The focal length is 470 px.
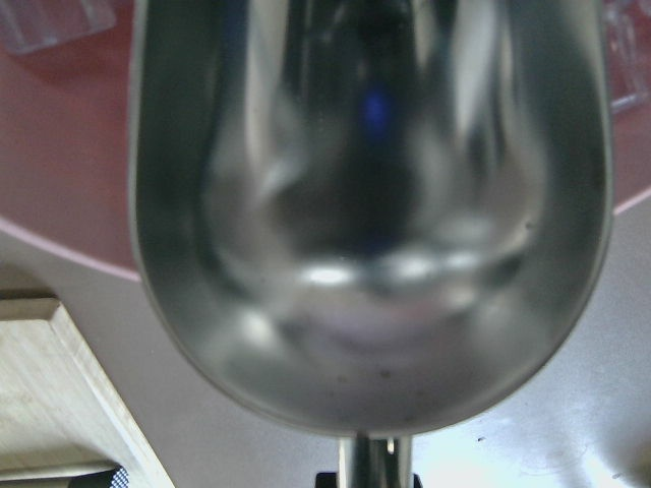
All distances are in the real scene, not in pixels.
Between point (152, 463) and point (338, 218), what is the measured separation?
34.5 cm

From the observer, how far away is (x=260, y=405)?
0.112 m

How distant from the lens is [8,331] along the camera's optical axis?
0.816ft

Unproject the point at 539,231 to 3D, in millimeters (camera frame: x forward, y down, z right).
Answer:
(121, -3, 55)

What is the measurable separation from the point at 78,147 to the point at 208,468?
1.193 feet

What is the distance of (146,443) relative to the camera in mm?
368

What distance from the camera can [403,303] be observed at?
11.7 centimetres

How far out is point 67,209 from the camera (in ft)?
0.371

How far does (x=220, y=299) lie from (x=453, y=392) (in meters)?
0.061

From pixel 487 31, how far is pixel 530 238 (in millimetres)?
52

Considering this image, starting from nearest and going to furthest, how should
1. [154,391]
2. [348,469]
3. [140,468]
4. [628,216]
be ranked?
[348,469]
[628,216]
[154,391]
[140,468]

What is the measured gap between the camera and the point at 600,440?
0.416 metres

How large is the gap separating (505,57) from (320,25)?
46 mm

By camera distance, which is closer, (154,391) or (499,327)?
(499,327)

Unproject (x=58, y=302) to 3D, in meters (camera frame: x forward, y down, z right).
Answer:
(0.254, 0.032, -0.145)

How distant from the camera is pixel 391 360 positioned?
0.114 metres

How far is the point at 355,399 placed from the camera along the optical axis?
11.1cm

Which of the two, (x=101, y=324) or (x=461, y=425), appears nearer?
(x=101, y=324)

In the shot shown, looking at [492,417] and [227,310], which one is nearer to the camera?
[227,310]

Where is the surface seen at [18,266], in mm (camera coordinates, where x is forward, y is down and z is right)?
(242, 13, -159)

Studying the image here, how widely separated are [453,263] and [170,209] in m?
0.071

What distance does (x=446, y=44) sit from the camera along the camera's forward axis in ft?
0.375

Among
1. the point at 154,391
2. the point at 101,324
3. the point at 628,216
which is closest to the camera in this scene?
the point at 628,216
